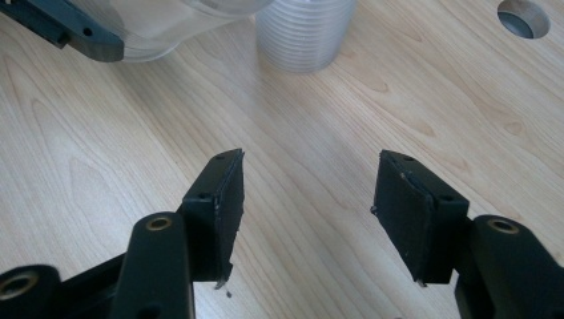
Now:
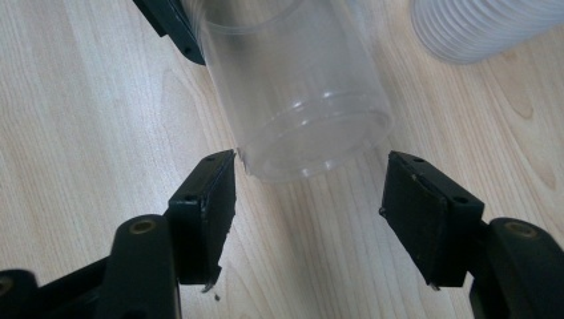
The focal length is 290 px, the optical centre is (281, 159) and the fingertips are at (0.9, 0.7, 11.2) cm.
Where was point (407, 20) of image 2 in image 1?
[261, 57]
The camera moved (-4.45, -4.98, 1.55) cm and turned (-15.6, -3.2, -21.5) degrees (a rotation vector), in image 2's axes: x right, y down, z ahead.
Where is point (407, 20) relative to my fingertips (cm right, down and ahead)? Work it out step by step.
In image 1: (261, 57)
Lens distortion: small
Without the rotation = (261, 57) rotated by (15.6, 3.2, 21.5) degrees = (336, -39)
Shift in x = 336 - 407 = -71 px
Pixels from centre = 336 - 281 = 55 px
Depth = (focal length · move right - pixels from centre · move ahead) / shift = (290 · (-4.45) - 55 · 1.55) / (-71) = (-1290.5 - 85.25) / (-71) = -1375.75 / (-71) = 19.4 cm
Right of the camera = (x - centre x) · depth / focal length = (407 - 281) · 19.4 / 290 = 8.4 cm
Down from the camera = (y - centre y) · depth / focal length = (20 - 159) · 19.4 / 290 = -9.3 cm
From the fingertips = (right, down, depth) - fingertips = (8.4, -9.3, 19.4) - (0.9, 0.7, 11.2) = (7.5, -10.0, 8.2) cm
Would closing now pinch that exact spot? no
